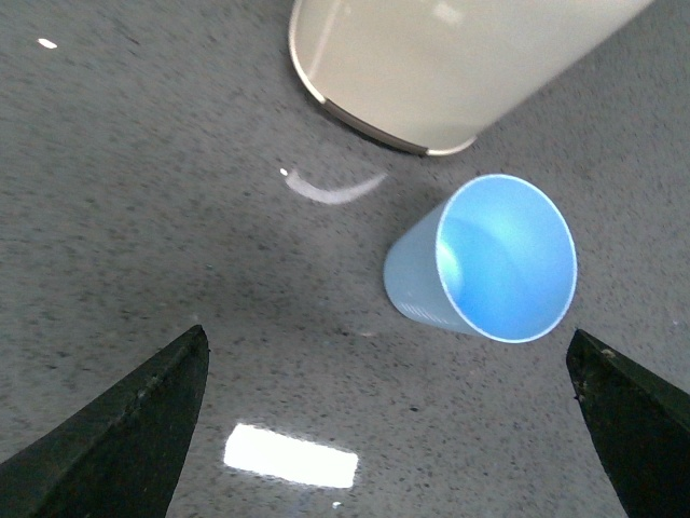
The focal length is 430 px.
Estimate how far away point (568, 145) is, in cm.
33.9
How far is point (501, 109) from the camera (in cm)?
23.4
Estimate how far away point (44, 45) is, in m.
0.226
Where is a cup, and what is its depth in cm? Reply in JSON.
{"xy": [485, 267], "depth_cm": 25.6}
